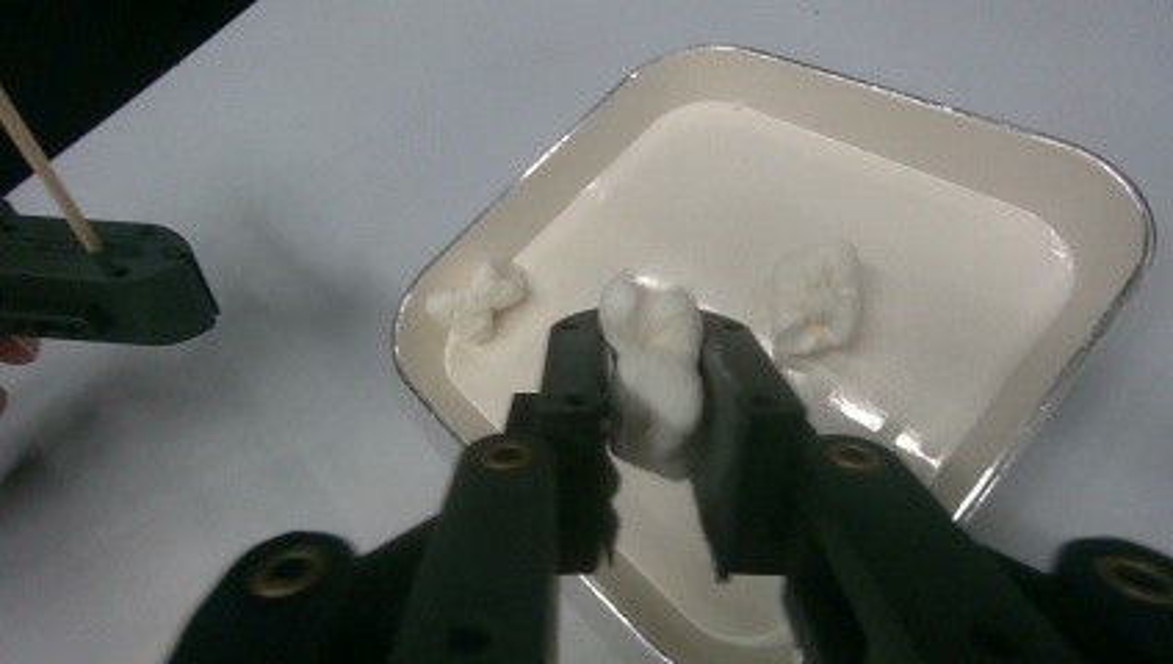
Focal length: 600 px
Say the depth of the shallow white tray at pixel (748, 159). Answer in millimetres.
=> ~192 mm
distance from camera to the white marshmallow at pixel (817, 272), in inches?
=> ~5.9 in
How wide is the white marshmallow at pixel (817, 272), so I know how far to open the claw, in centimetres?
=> ~2.0 cm
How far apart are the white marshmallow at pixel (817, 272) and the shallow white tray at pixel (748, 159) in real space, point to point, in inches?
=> ~2.3 in
